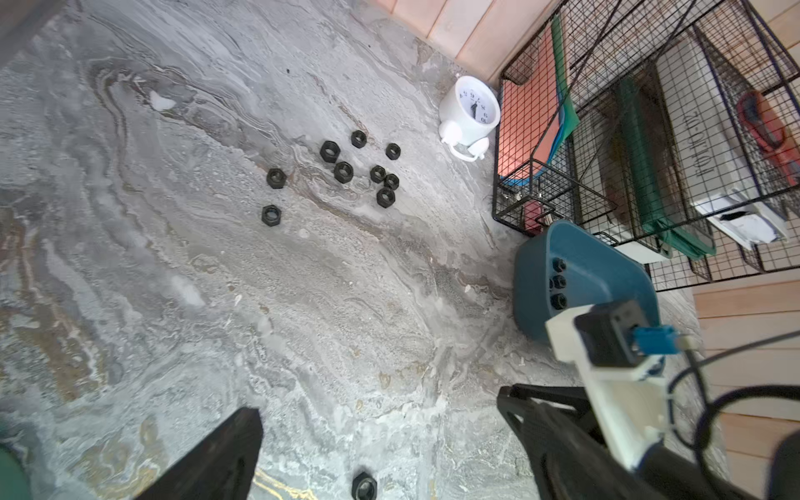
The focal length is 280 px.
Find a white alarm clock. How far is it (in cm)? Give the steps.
Position in the image: (468, 106)
Edge pixels: (452, 152), (482, 82)
Apparent span = √((482 - 452)² + (152 - 82)²) = 76 px
Actual span ≈ 11.4 cm
Depth = focal length · actual span / apparent span = 280 · 11.4 / 76 = 42.0 cm
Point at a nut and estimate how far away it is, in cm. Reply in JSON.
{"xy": [329, 151], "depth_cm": 33.2}
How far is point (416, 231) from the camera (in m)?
0.35
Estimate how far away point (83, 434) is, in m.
0.19
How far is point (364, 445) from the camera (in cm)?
26.5
